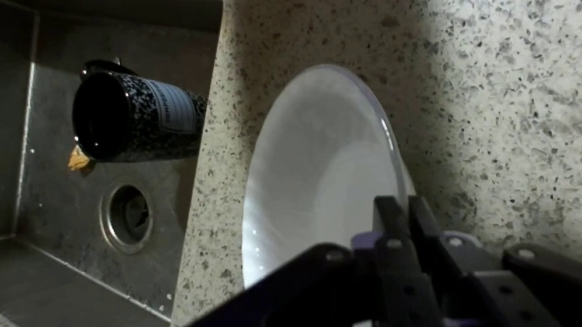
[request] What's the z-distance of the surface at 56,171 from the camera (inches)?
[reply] 27.9
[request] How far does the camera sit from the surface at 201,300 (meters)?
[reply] 0.351
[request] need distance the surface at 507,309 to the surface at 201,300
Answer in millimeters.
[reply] 300
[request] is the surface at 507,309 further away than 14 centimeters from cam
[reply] No.
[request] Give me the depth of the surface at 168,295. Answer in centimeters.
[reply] 57.9
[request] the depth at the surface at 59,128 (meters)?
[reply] 0.703
